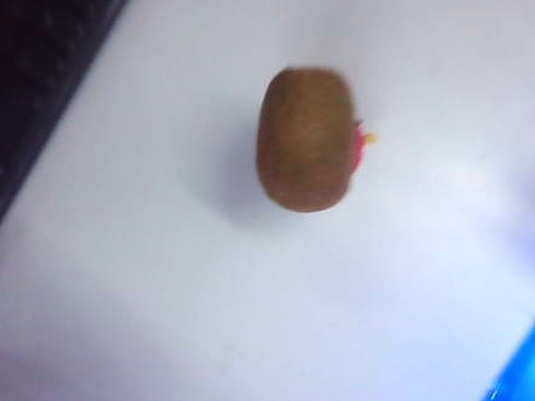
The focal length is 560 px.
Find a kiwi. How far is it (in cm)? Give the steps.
Location: (308, 128)
Edges: (306, 69), (306, 211)
Span in the image = 211 - 69 = 142 px
True span ≈ 6.7 cm
Depth = focal length × true span / span in the image = 560 × 6.7 / 142 = 26.4 cm
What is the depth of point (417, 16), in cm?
36.5
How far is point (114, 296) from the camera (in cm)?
34.9
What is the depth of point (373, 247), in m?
0.358
